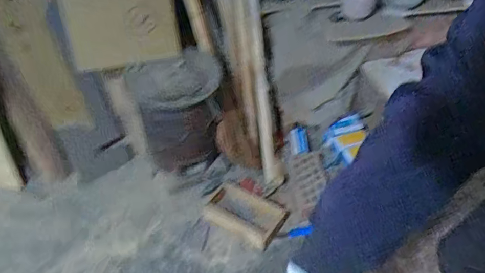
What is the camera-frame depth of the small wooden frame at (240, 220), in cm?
131.9
